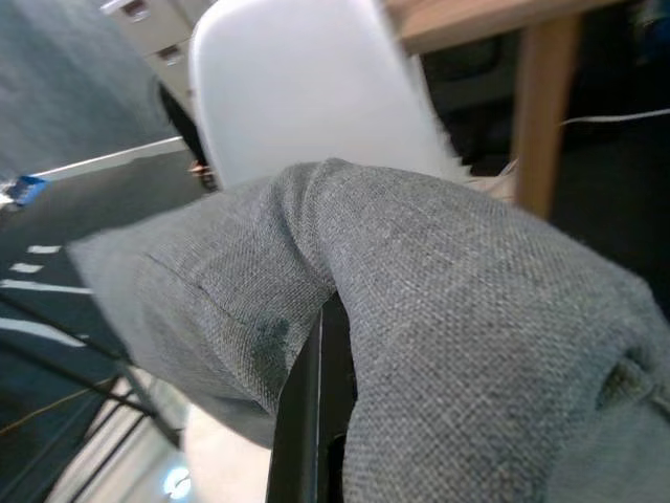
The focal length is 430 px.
Prompt: Taking 30 centimeters as the threshold, is point (328, 171) beyond it from the camera? Return a boolean.
Response: false

Prompt: I'm wondering how far point (543, 274) is from point (261, 210). (in cm)
Response: 7.6

Prompt: In terms of depth, which comes first from the camera: point (210, 140) or point (543, 274)?
Response: point (543, 274)

